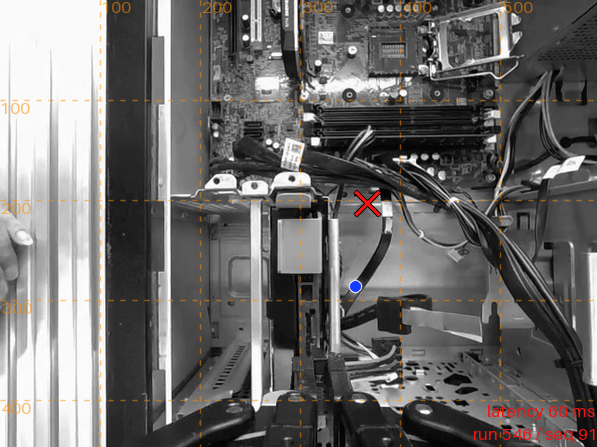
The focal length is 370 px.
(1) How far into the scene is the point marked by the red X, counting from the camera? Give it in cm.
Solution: 32.7cm.
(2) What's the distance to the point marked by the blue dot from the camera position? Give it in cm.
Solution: 28.8cm.
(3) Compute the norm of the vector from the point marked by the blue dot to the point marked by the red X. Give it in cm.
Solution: 7.9cm.
